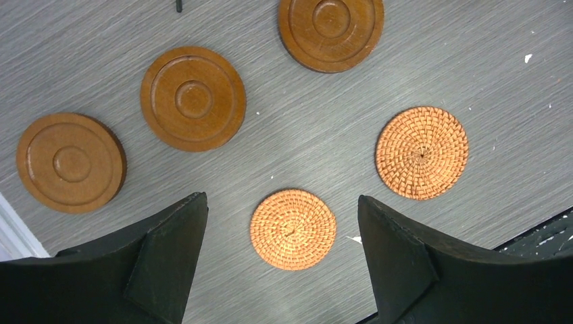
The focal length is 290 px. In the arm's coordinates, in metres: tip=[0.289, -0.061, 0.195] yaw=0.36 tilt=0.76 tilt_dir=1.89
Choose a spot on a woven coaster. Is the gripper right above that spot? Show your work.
Woven coaster: at (422, 148)
Where the gripper would land: (277, 160)
Error right in the image: about 0.165 m
Error up in the image: about 0.016 m
Image right, in the arm's axes = (cos(yaw), sin(yaw)) = (cos(0.36), sin(0.36)) = (0.936, 0.352)
Image up, in the arm's axes = (-sin(yaw), cos(yaw)) = (-0.352, 0.936)
Move = error right * image right + error up * image up = 0.165 * (0.936, 0.352) + 0.016 * (-0.352, 0.936) = (0.149, 0.073) m
Goal = tip + move = (0.289, -0.061) + (0.149, 0.073) = (0.438, 0.012) m
Distance to move = sqrt(0.149^2 + 0.073^2) = 0.166 m
Lined up (within 0.02 m)? 0.166 >= 0.02, so no
